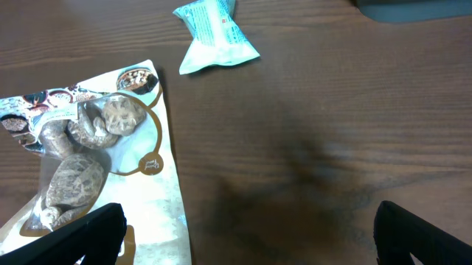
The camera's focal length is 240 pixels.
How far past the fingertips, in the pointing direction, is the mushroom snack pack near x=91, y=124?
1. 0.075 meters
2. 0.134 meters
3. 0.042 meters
2
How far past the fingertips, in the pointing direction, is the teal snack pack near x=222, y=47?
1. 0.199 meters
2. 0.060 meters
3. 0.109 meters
1
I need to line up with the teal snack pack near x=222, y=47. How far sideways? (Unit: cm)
Left: 1.6 centimeters
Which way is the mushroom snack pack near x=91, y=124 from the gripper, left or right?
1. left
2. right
1
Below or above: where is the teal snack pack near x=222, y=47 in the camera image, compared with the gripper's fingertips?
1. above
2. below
1
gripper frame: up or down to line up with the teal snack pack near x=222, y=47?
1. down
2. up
2
